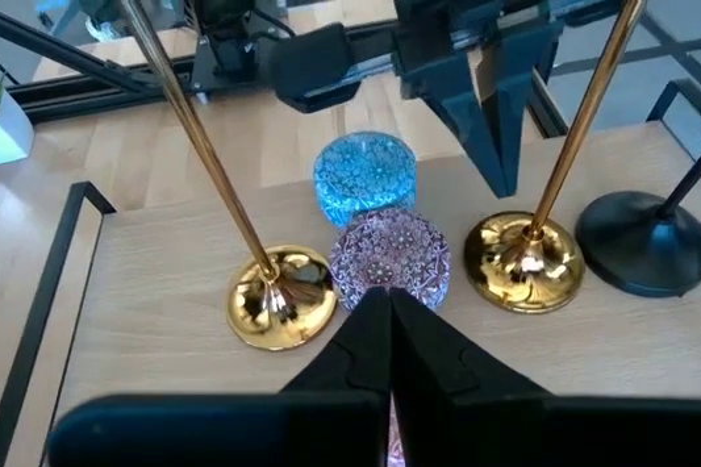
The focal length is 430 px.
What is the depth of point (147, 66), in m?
0.635
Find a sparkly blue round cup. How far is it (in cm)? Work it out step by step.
Location: (366, 165)
Endpoints: (315, 189), (414, 161)
Apparent span = √((414 − 315)² + (189 − 161)²) = 103 px
Physical span ≈ 6.0 cm
Depth = focal length × physical span ÷ apparent span = 430 × 6.0 ÷ 103 = 25.0 cm
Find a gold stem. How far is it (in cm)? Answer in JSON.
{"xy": [625, 26], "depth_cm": 12.8}
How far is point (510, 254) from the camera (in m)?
0.238
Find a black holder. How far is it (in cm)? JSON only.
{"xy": [646, 242], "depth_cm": 23.4}
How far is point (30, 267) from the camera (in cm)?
47.0
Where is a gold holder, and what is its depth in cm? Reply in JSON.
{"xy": [524, 258], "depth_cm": 23.5}
